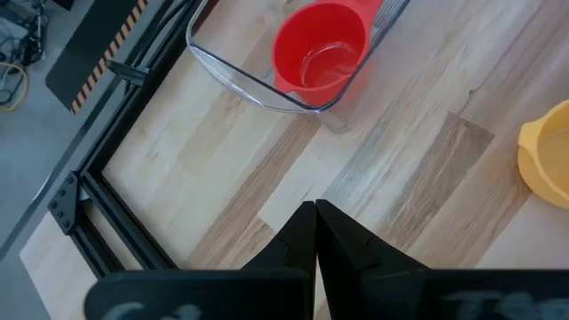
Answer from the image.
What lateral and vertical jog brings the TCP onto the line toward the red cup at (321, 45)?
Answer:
Right 2.4 centimetres, up 6.8 centimetres.
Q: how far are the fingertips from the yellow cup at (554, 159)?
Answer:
22.3 centimetres.
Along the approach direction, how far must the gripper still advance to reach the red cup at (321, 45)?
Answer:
22.7 centimetres.
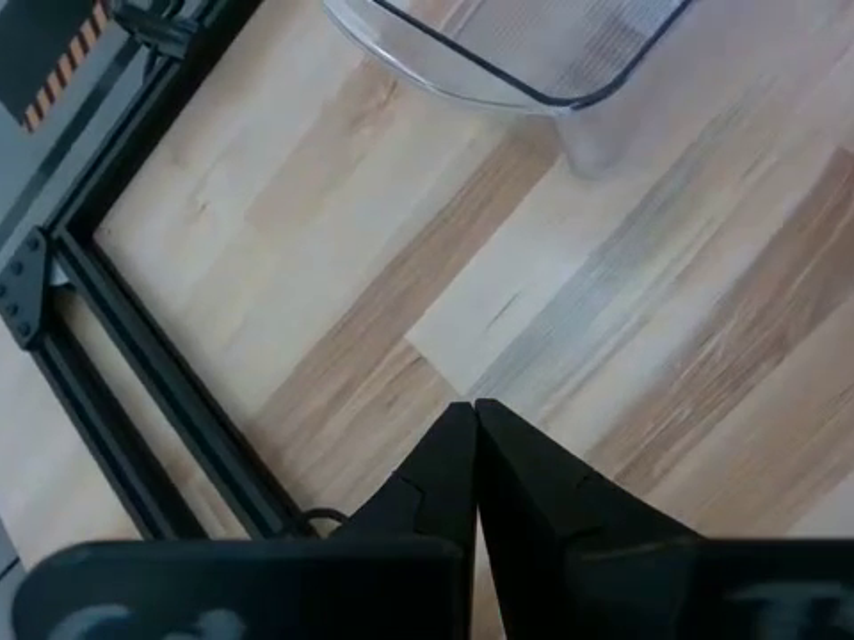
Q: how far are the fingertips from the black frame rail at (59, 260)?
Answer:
37.0 centimetres.
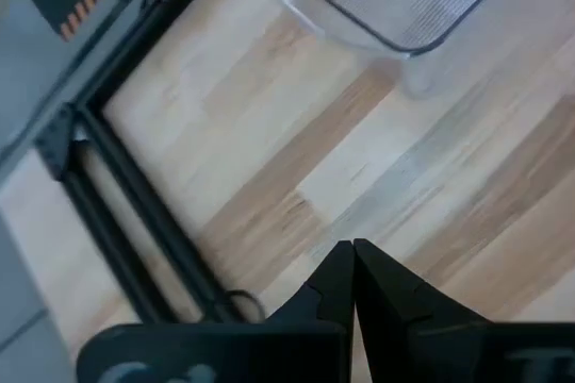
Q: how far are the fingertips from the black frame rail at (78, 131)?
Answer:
36.9 centimetres.
